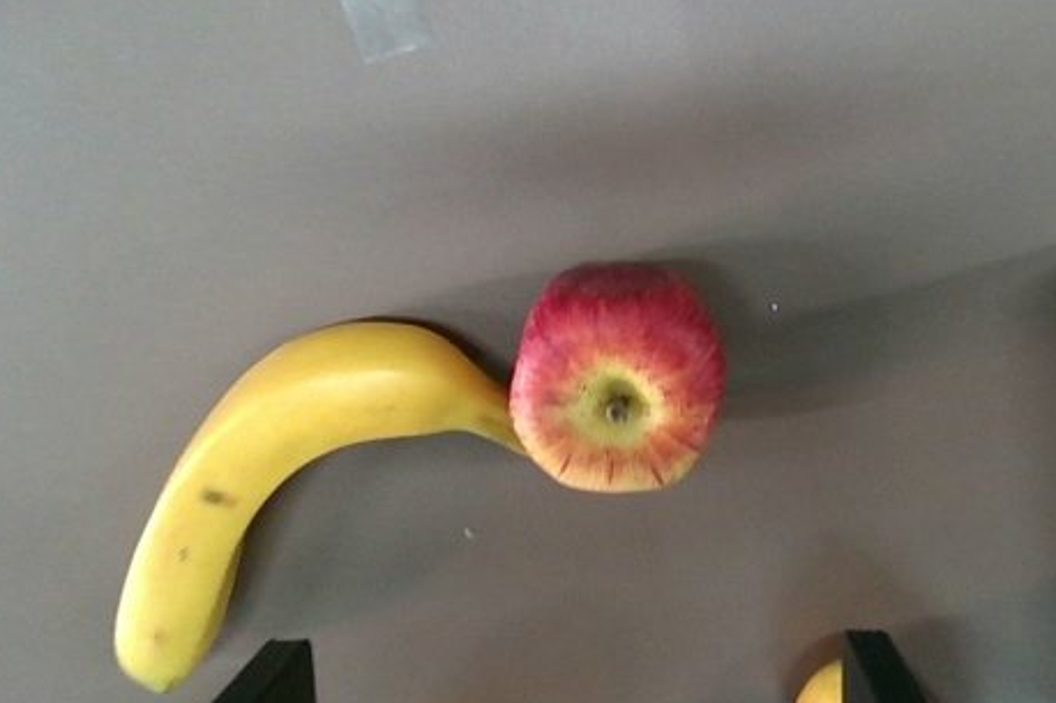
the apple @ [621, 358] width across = 6.1 centimetres
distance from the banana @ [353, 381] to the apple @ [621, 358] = 9.2 centimetres
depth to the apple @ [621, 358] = 25.2 centimetres
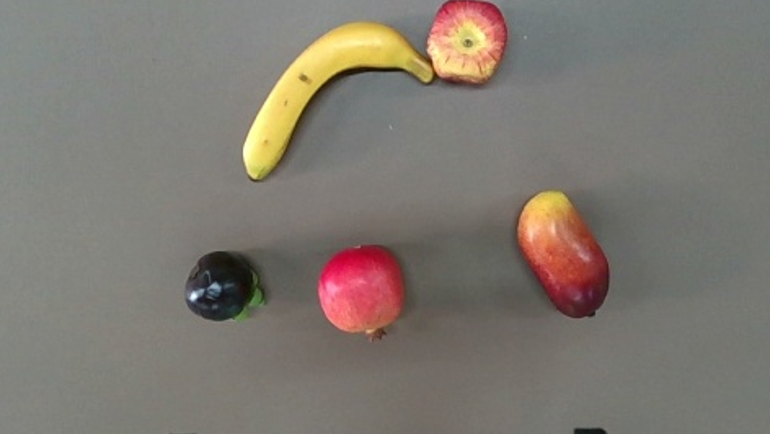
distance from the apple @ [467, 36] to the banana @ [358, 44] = 9.3 centimetres
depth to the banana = 52.7 centimetres
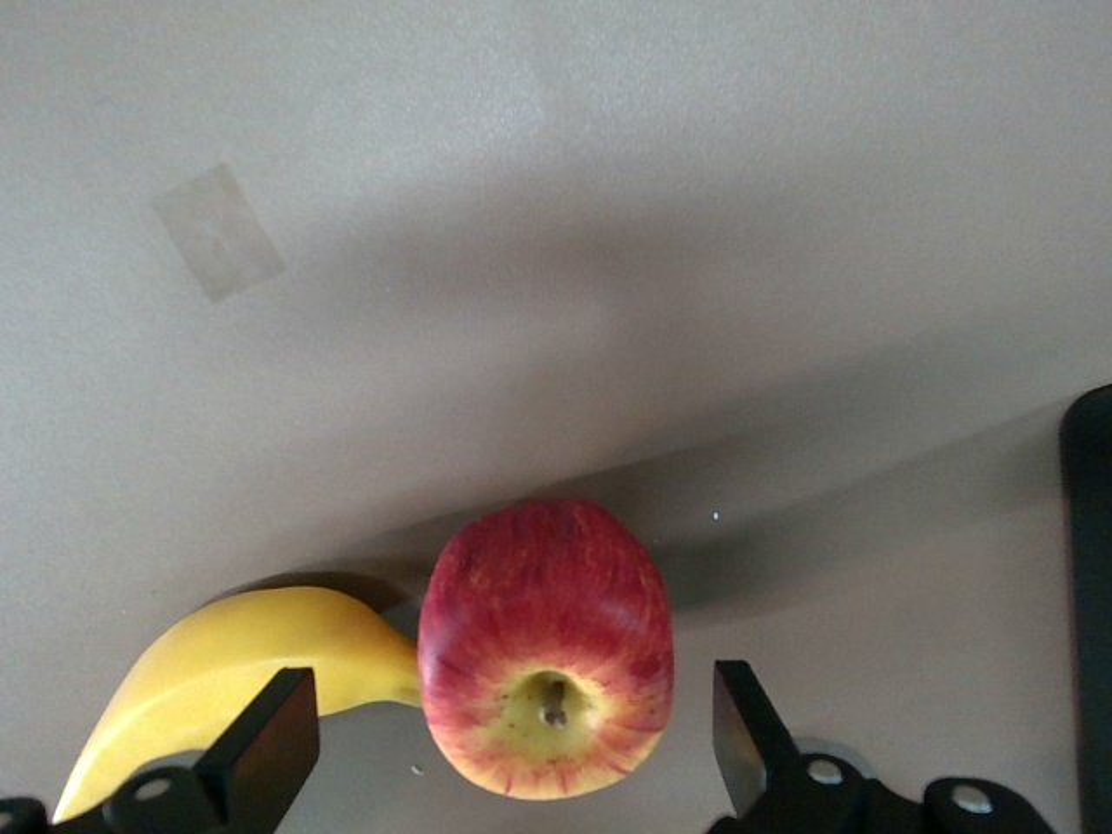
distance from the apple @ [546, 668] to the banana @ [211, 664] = 10.1 centimetres
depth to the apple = 15.1 centimetres
